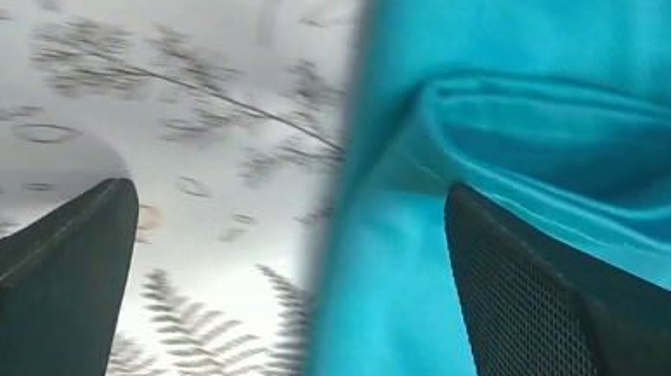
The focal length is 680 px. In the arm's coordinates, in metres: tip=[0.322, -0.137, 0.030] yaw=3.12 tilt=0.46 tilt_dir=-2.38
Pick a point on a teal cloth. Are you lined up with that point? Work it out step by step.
Teal cloth: pixel (614, 42)
Where the gripper would land: (264, 159)
Offset right in the image ≈ 0.088 m
Offset up in the image ≈ 0.022 m
Image right, in the arm's axes = (cos(yaw), sin(yaw)) = (cos(3.12), sin(3.12)) = (-1.000, 0.022)
Image up, in the arm's axes = (-sin(yaw), cos(yaw)) = (-0.022, -1.000)
Move = offset right * image right + offset up * image up = 0.088 * (-1.000, 0.022) + 0.022 * (-0.022, -1.000) = (-0.088, -0.020) m
Goal = tip + move = (0.322, -0.137) + (-0.088, -0.020) = (0.234, -0.157) m
Length of the move = sqrt((-0.088)^2 + (-0.020)^2) = 0.090 m
Lined up (within 0.02 m)? 0.090 >= 0.02, so no
